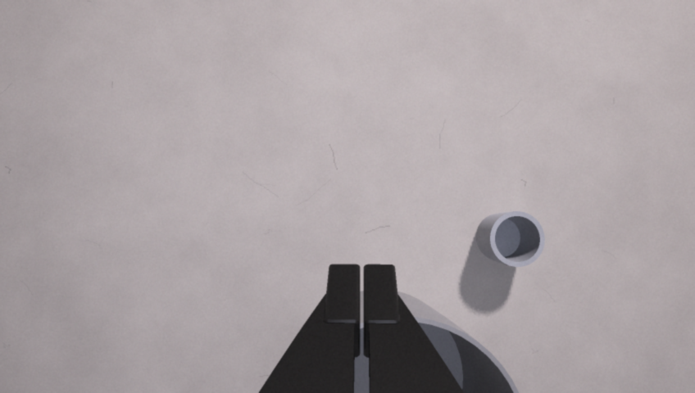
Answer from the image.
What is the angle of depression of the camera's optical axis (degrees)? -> 86
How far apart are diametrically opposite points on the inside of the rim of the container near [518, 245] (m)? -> 0.025
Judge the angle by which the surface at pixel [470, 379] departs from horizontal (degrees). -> 88
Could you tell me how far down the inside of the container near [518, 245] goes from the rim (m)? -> 0.023
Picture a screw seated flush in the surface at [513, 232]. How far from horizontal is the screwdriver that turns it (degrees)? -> 90
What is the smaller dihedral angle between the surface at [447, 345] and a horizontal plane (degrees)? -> 0
